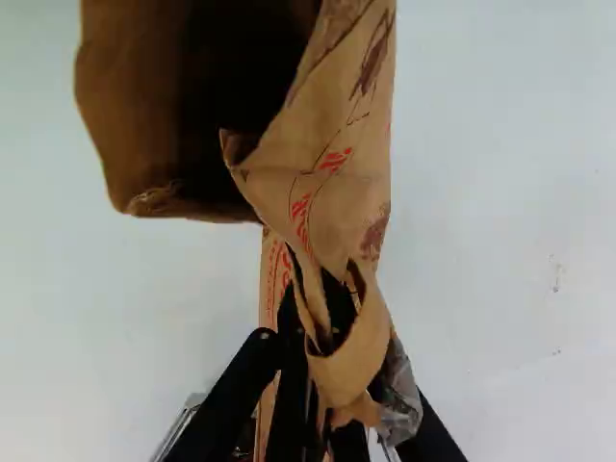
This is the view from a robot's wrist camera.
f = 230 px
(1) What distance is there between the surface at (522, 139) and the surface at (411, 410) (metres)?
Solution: Around 1.061 m, point to point.
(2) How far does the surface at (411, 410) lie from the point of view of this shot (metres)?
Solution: Looks like 0.090 m.
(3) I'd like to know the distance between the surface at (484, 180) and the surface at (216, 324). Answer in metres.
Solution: It's about 1.018 m.
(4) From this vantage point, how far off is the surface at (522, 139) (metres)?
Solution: The depth is 0.789 m.
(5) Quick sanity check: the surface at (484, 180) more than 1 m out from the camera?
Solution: no
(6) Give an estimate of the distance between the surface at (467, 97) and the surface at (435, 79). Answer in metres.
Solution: Somewhere around 0.125 m.
